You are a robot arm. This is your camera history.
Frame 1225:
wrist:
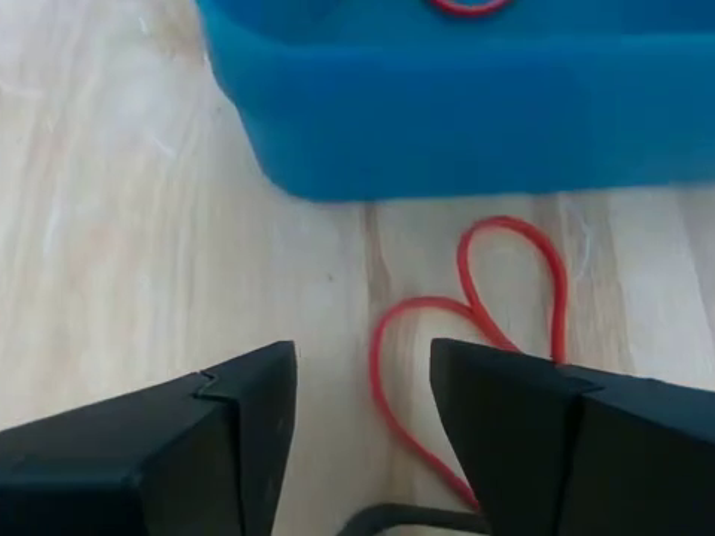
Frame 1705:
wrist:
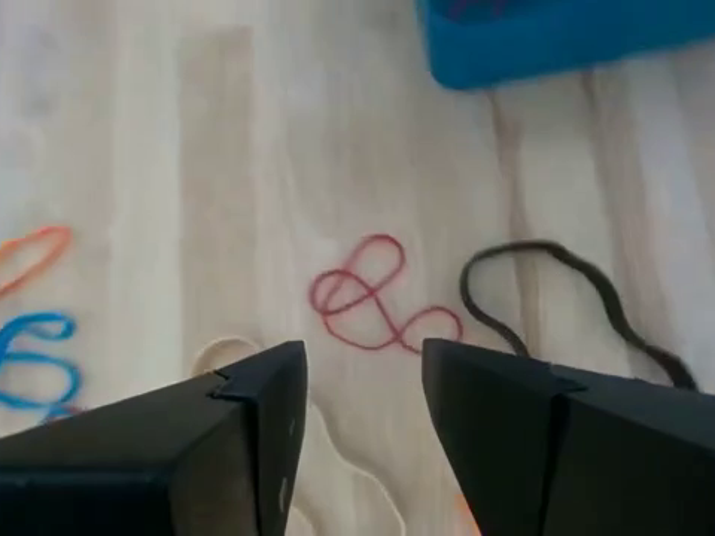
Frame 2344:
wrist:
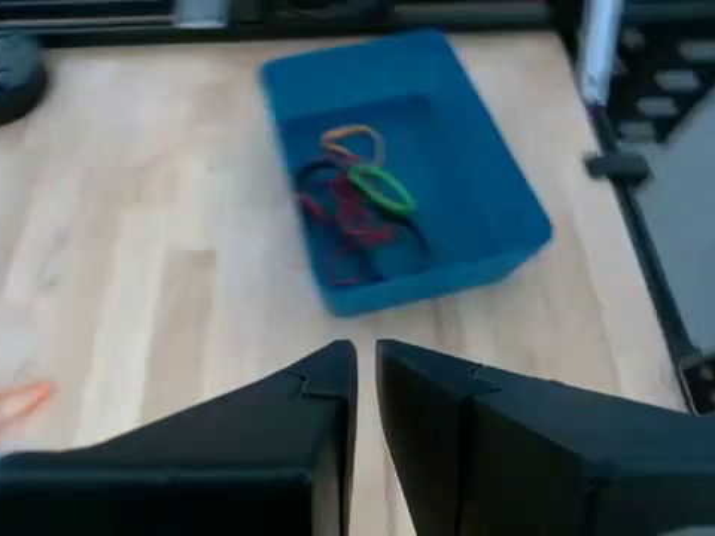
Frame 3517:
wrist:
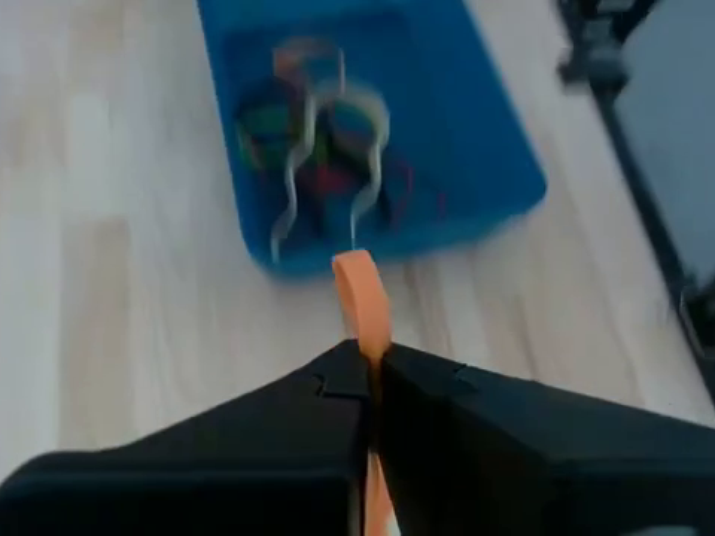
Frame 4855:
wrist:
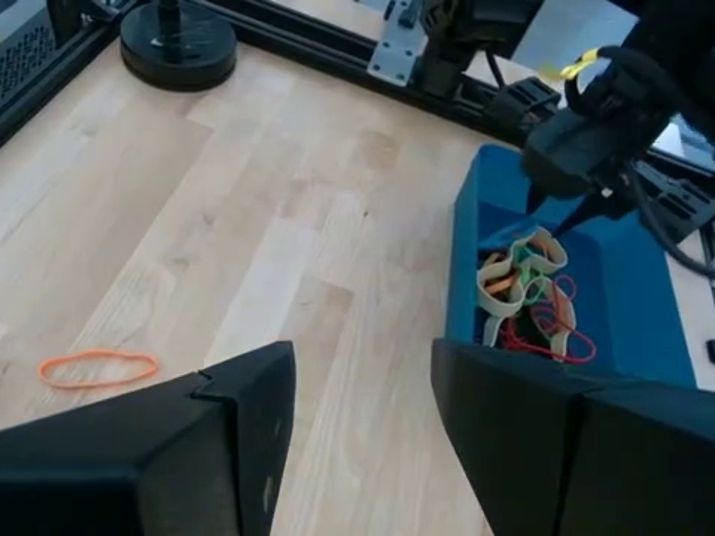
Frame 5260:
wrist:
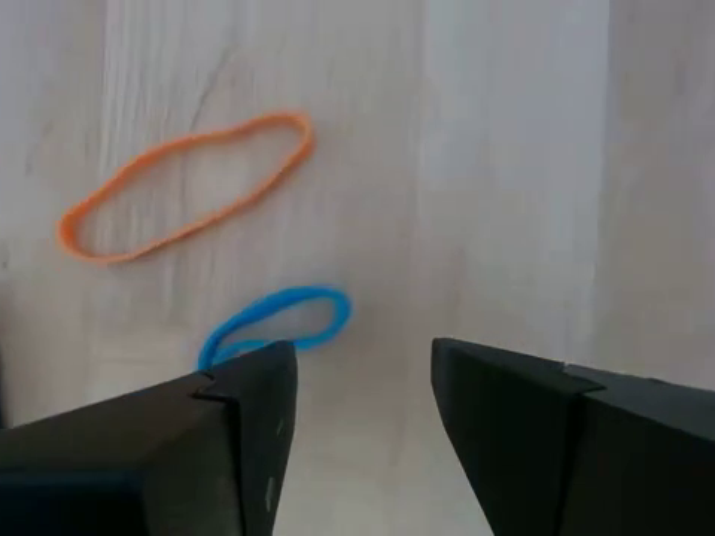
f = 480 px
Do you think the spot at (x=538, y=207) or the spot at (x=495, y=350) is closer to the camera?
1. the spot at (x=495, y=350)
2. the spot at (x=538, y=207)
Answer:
1
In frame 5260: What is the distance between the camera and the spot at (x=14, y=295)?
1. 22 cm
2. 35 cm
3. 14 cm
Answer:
3
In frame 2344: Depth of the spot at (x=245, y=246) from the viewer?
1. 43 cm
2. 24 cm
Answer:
1
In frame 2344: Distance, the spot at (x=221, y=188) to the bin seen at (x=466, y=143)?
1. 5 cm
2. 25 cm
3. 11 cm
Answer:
2
